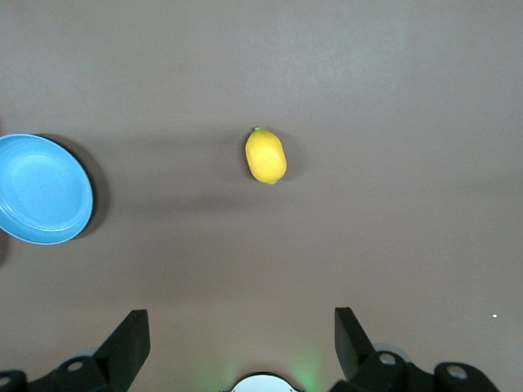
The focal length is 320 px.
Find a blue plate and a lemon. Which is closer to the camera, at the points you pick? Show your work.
Blue plate: pixel (46, 191), depth ~ 55.7 cm
Lemon: pixel (264, 150), depth ~ 47.7 cm
Depths: 47.7 < 55.7
Answer: lemon
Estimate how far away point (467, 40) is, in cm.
47.5
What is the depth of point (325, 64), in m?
0.490
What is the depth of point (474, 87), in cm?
49.6
